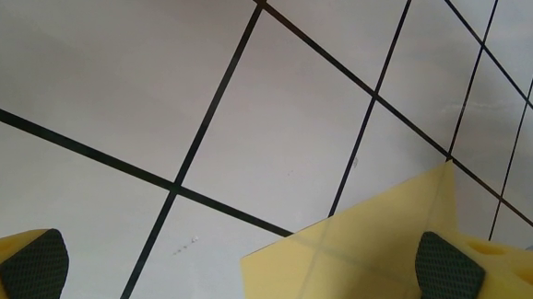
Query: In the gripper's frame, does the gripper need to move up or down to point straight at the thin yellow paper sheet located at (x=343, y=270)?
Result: down
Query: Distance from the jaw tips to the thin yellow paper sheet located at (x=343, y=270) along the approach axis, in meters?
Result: 0.089 meters
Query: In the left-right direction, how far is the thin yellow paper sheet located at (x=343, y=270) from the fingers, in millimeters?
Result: right: 64 millimeters
